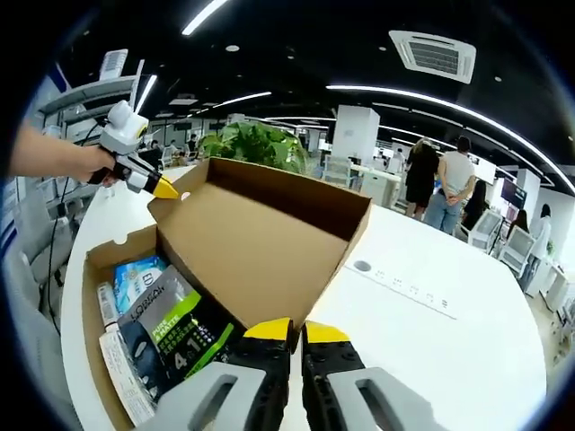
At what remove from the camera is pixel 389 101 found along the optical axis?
3706 millimetres

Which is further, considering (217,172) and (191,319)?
(217,172)

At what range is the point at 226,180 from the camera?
306mm

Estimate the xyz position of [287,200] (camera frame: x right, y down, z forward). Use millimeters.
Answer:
(-10, -40, 247)

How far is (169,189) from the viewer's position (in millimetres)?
259

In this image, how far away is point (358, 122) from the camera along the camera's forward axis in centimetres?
460.3

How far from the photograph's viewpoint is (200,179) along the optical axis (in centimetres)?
30.9

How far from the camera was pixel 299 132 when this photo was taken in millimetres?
5659

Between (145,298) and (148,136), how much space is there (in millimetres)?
6641

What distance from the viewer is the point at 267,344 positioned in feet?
0.251

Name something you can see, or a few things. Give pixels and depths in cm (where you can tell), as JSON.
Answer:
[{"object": "packets", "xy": [171, 328], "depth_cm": 13.9}, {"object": "open box", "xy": [115, 250]}]

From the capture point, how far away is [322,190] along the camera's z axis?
21.6 centimetres

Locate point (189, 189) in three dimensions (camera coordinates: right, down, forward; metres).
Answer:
(-0.191, -0.075, 0.298)

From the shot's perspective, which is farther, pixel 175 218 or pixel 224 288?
pixel 175 218

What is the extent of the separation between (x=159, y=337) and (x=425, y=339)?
364 mm

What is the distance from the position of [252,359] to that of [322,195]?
188 millimetres

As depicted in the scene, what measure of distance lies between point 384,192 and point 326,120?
3893 mm

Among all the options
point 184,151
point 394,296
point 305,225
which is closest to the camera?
point 305,225
